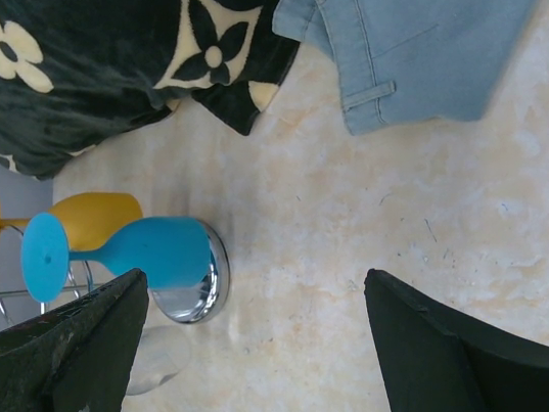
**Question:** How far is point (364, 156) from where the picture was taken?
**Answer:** Maybe 42.7 centimetres.

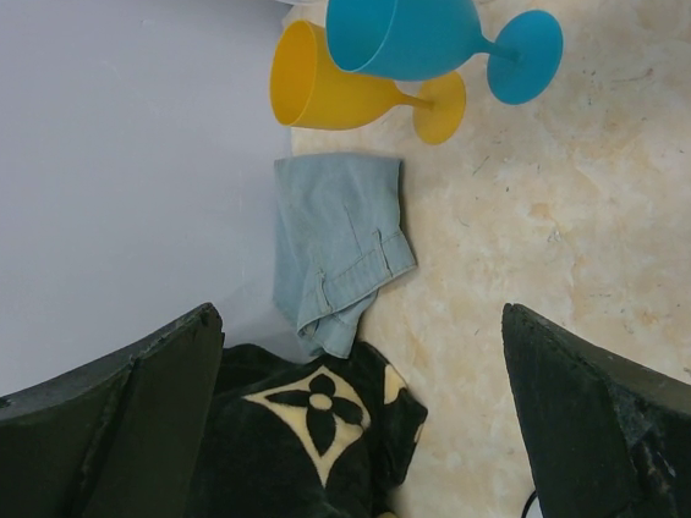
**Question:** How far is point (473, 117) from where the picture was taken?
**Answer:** Maybe 43.9 centimetres.

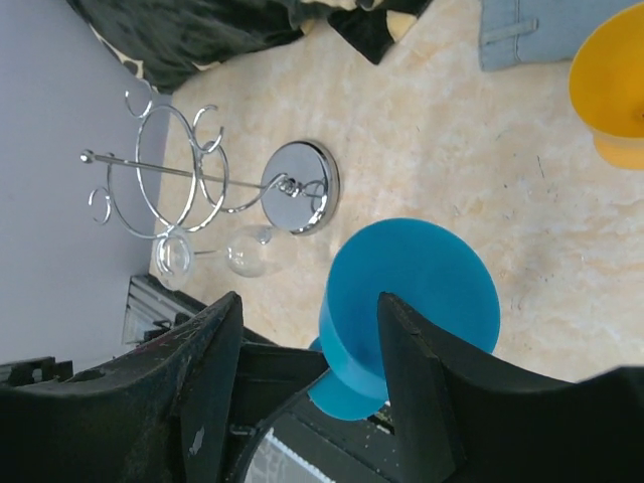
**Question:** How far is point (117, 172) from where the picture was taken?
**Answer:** Maybe 84.3 centimetres.

